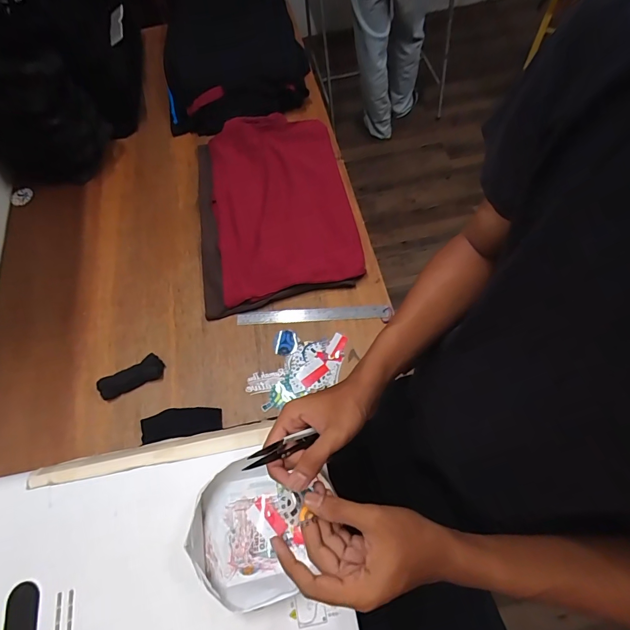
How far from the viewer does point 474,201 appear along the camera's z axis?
1936 mm

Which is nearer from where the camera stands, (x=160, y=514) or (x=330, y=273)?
(x=160, y=514)

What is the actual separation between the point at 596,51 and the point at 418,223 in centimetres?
158.8

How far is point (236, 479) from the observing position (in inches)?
21.36

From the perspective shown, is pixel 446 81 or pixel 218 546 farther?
pixel 446 81

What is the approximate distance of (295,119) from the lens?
107.7 cm

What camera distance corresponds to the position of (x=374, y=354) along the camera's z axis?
0.424m

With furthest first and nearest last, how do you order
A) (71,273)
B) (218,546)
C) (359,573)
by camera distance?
(71,273)
(218,546)
(359,573)

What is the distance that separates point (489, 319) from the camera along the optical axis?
0.458m

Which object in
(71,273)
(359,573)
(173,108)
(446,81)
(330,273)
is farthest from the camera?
(446,81)

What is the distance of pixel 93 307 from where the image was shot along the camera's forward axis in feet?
2.886

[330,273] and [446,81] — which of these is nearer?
[330,273]

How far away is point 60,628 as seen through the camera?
489 millimetres

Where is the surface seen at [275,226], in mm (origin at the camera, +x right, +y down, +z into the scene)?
(-94, -209, 903)

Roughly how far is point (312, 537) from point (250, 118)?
1.019m

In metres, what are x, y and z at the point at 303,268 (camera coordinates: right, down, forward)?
(-0.025, -0.101, 0.834)

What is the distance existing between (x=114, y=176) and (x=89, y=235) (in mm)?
190

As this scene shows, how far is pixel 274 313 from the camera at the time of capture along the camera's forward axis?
842 mm

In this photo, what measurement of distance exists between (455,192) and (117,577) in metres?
2.036

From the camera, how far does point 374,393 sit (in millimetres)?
399

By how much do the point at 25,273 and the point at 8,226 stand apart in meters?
0.165

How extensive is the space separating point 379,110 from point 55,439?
197.7 centimetres

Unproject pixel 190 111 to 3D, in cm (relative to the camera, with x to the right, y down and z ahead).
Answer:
(-35.0, -57.4, 107.1)
